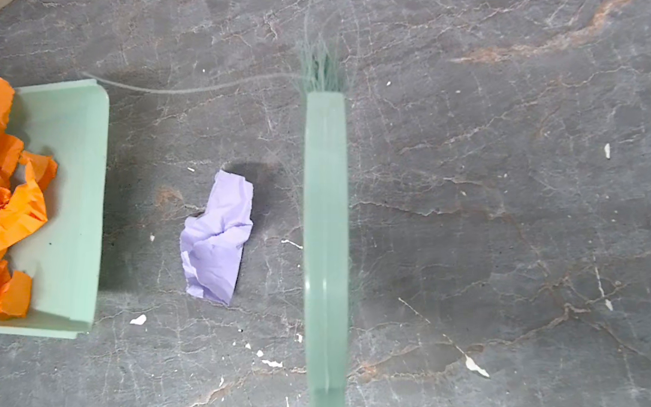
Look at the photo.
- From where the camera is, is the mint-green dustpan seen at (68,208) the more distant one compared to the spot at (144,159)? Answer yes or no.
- no
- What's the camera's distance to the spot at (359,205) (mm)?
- Looks like 269 mm.
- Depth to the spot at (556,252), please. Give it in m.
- It's roughly 0.243 m from the lens.
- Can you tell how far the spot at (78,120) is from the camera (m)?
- That's 0.264 m.
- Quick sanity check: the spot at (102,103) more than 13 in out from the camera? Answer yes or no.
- no
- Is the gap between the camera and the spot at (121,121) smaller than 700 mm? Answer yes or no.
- yes
